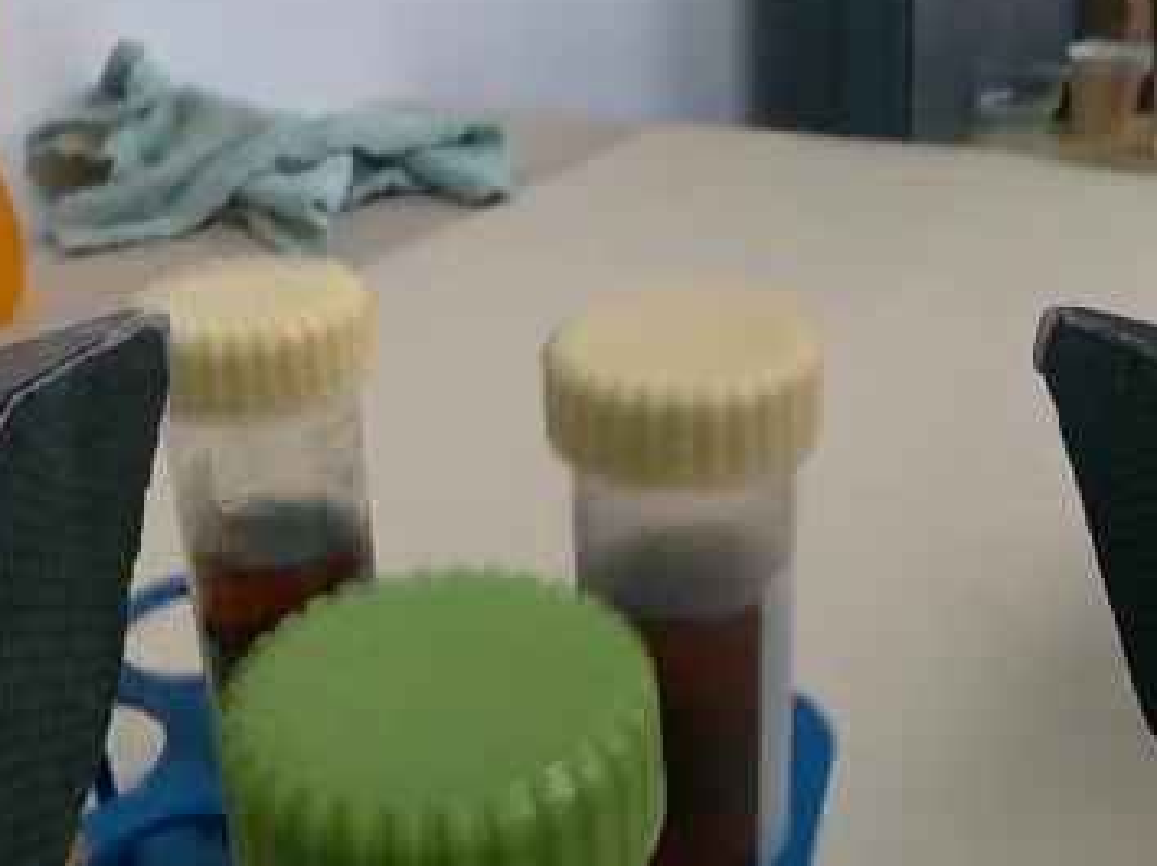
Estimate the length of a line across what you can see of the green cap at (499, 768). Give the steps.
Physical size ≈ 3.1 cm
Endpoints: (225, 789), (659, 756)
Size in pixels = √((659 - 225)² + (789 - 756)²) = 435 px
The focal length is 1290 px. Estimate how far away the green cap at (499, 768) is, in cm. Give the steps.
Depth = focal length × physical size / size in pixels = 1290 × 3.1 / 435 = 9.2 cm
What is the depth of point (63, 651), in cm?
8.0
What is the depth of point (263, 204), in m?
0.616
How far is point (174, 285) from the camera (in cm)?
18.0
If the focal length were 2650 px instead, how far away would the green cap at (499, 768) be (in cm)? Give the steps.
Depth = focal length × physical size / size in pixels = 2650 × 3.1 / 435 = 18.9 cm
